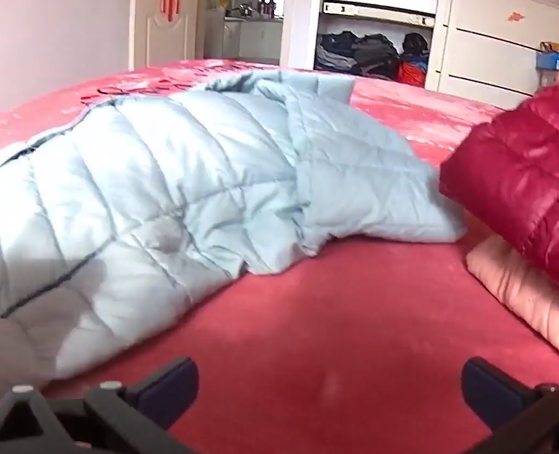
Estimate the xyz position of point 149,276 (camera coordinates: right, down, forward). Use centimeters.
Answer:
(-8.3, 3.0, 24.7)

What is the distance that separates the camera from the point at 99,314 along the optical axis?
22.1 cm

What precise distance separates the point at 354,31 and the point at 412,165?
8.265 ft

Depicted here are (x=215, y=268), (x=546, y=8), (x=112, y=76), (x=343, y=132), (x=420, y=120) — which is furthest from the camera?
(x=546, y=8)

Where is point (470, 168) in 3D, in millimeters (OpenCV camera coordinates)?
(137, -45, 271)

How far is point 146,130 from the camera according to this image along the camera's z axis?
12.18 inches

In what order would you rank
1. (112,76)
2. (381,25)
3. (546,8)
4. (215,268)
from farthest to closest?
(381,25), (546,8), (112,76), (215,268)

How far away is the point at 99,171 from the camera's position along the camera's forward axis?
0.29 m

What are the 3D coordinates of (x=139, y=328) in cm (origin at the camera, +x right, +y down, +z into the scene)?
(-8.5, 5.8, 22.7)

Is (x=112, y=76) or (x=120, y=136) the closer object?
(x=120, y=136)

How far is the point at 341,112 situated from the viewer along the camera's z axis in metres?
0.37

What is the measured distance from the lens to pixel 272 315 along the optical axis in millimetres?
266

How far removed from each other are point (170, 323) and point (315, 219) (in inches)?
5.14

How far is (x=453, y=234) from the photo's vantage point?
13.37 inches

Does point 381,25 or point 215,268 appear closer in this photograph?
point 215,268

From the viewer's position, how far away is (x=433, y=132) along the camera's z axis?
2.279 feet

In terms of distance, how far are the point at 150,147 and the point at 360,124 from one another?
18.8 cm

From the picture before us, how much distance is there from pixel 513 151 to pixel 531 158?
0.048 feet

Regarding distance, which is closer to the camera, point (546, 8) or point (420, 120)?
point (420, 120)

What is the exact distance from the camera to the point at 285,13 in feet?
8.83

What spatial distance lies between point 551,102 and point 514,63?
2286 mm

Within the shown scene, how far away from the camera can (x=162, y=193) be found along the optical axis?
0.28 metres

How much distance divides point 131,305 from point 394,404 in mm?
164
